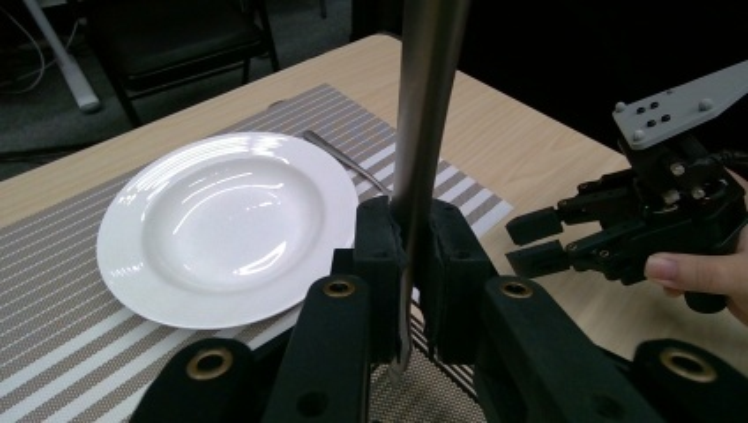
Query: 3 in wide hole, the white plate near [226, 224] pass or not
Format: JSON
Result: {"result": false}
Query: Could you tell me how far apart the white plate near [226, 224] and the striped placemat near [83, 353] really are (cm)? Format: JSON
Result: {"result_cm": 13.9}
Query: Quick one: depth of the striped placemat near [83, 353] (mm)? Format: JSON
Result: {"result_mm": 275}
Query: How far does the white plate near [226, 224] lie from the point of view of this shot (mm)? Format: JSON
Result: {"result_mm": 348}
